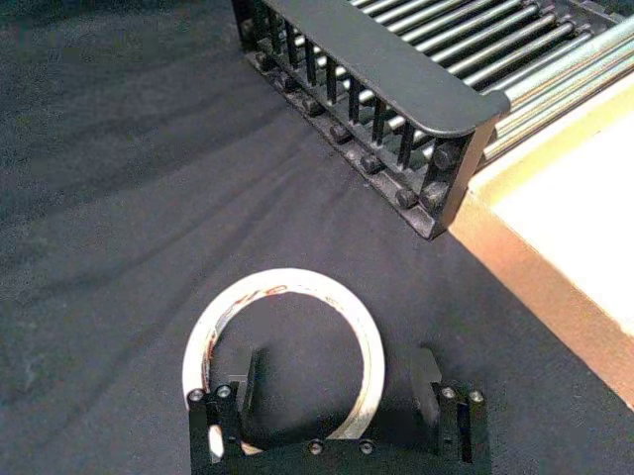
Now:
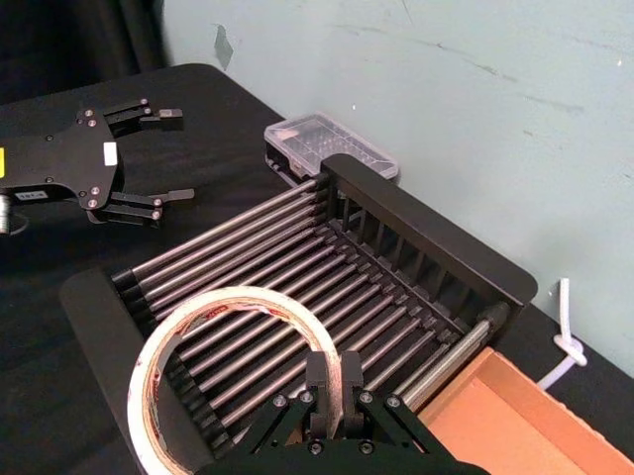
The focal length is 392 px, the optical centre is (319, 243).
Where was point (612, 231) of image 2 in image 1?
out of view
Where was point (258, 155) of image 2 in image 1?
out of view
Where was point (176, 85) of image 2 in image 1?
out of view
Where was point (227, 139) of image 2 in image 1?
out of view
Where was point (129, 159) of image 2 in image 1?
out of view
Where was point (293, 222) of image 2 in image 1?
out of view
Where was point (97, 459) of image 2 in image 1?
[241, 144]
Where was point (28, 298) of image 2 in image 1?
[144, 29]
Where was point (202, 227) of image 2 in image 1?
out of view
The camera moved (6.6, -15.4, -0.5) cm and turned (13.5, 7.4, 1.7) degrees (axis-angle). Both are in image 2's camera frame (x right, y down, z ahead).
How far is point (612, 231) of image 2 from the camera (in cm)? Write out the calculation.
In image 1: out of view, so can't triangulate
Depth by eye ≈ 29.4 cm
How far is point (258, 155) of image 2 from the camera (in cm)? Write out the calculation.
In image 1: out of view, so can't triangulate
Depth by eye ≈ 53.2 cm
